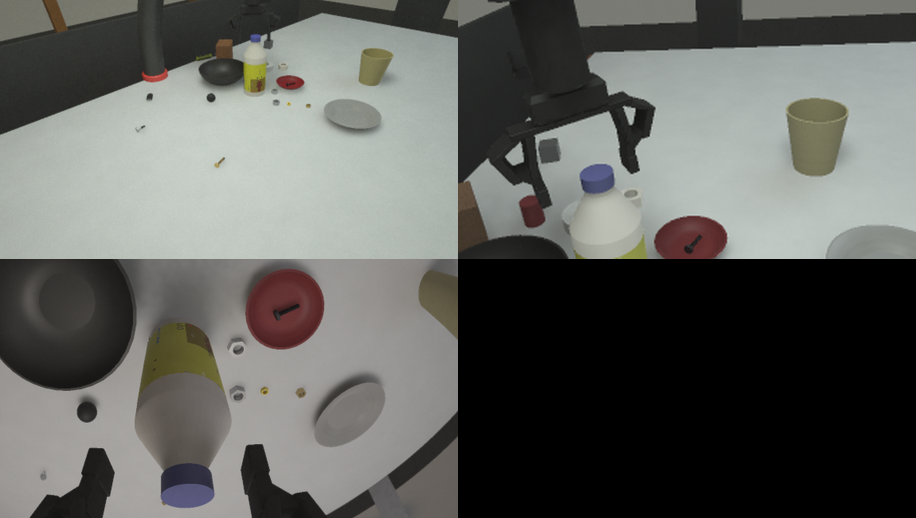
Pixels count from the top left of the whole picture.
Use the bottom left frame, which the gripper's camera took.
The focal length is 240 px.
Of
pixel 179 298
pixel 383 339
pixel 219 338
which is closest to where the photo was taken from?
pixel 179 298

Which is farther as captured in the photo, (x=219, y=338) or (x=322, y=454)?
(x=322, y=454)

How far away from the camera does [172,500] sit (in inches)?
4.86

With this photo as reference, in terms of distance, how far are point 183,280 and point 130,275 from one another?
52 millimetres

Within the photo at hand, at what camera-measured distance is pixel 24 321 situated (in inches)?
7.34

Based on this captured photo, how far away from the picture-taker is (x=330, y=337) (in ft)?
0.959

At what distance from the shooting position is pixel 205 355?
193 mm

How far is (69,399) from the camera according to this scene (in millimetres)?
272

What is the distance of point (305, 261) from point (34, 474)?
571 millimetres

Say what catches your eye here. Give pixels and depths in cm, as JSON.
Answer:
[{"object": "bowl", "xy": [58, 307], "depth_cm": 19.8}, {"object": "nut", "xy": [240, 351], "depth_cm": 27.5}, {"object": "bolt", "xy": [284, 312], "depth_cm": 24.8}, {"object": "ball", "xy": [87, 412], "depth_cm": 26.2}, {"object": "bottle", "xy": [183, 411], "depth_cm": 14.0}]

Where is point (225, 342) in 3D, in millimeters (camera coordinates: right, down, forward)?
(-4, -51, 271)

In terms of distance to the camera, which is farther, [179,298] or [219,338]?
[219,338]

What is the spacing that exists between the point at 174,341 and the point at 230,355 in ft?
0.322

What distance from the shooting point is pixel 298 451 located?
1.418 feet

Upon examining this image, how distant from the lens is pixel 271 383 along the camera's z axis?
32.0cm

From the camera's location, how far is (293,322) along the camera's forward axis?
0.267 m

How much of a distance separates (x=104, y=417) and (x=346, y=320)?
1.136 feet

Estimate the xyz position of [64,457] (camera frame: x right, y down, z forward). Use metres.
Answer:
(-0.277, 0.117, 0.336)
